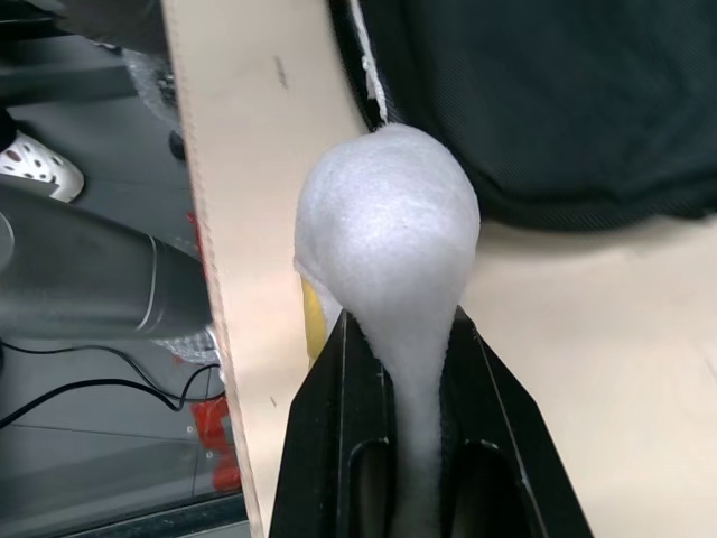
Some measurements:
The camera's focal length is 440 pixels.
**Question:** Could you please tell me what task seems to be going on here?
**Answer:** Gripping a soft, fuzzy object

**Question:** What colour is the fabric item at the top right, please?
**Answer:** The fabric item at the top right is black.

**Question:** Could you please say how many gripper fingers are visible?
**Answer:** There are two gripper fingers visible.

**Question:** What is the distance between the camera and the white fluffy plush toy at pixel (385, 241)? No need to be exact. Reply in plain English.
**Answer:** The range from the camera to the white fluffy plush toy at pixel (385, 241) is 7 centimeters.

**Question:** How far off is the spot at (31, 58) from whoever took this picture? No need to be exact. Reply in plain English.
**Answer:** Looking through the camera, the spot at (31, 58) is about 84 centimeters away.

